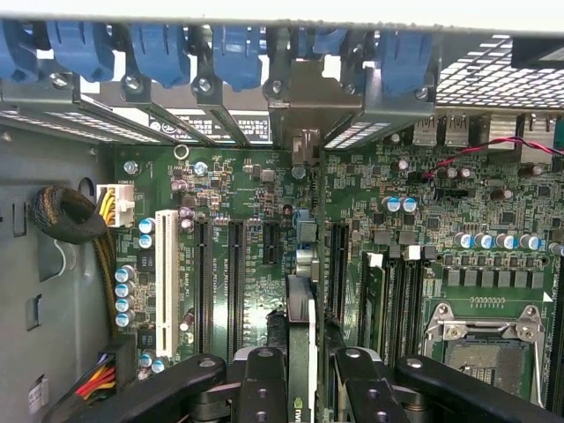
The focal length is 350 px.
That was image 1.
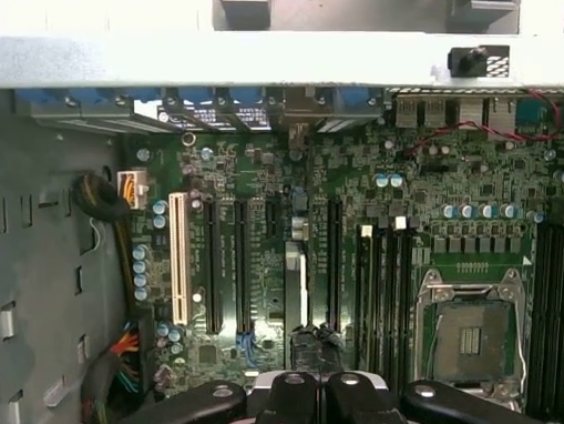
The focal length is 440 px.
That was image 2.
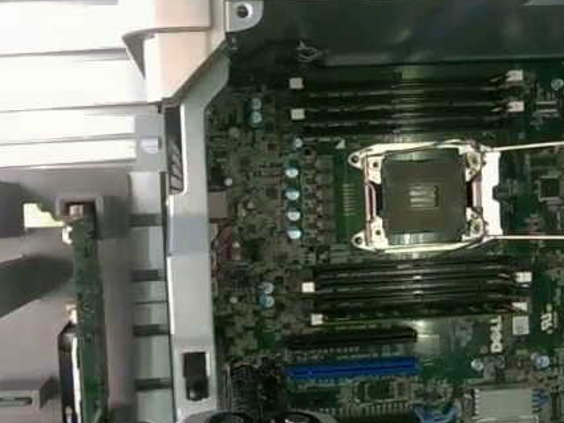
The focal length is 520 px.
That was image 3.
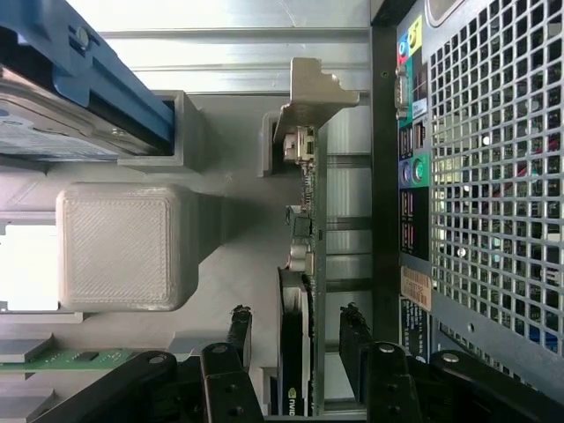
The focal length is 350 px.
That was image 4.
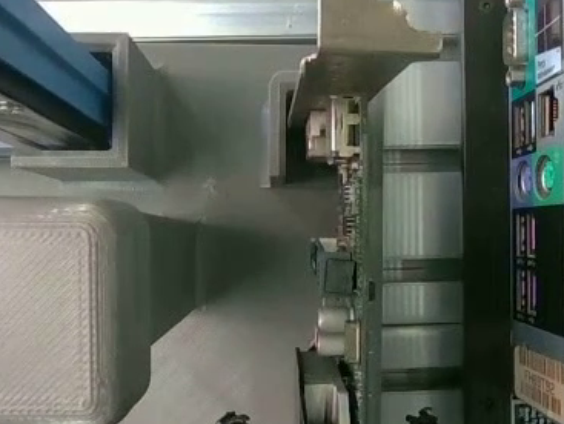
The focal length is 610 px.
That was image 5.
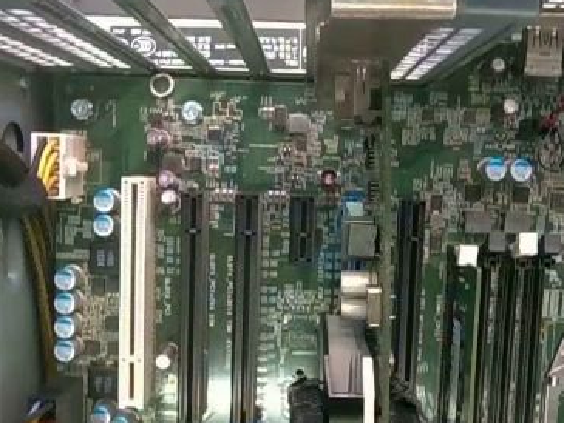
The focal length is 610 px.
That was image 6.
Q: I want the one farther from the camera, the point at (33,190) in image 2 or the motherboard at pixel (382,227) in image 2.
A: the motherboard at pixel (382,227) in image 2
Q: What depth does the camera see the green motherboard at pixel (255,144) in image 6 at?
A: 232 mm
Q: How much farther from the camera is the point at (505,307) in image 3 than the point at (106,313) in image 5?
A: 299 mm
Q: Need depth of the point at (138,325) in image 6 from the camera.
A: 226 mm
